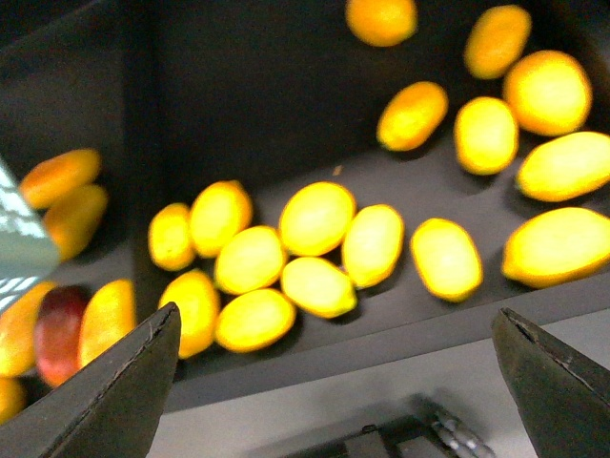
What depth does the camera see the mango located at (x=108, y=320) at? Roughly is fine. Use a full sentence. Relative to the camera, the mango located at (x=108, y=320) sits at a depth of 0.39 meters.
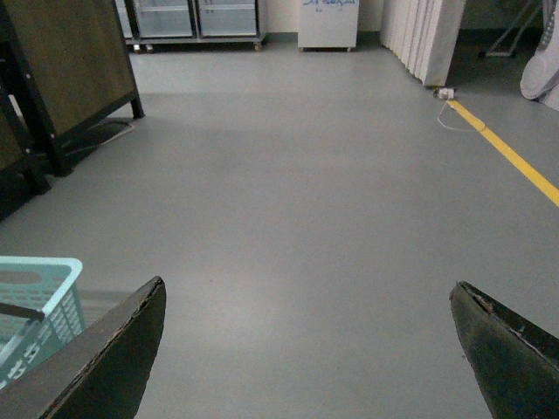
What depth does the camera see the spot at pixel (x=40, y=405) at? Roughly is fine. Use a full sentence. Relative to the camera, the spot at pixel (x=40, y=405) sits at a depth of 0.06 meters.
